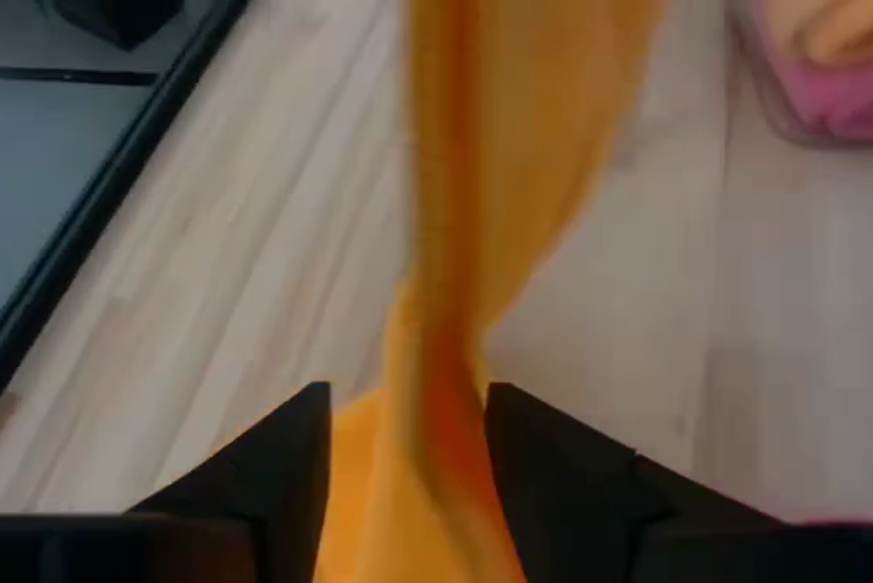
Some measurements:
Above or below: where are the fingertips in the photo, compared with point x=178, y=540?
above
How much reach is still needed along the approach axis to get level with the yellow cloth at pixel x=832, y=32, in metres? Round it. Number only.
0.22
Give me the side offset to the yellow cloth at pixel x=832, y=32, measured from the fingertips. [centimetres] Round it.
right by 22
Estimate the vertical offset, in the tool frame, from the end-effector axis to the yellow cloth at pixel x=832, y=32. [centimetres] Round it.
up by 9
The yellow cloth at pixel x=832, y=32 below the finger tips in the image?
no
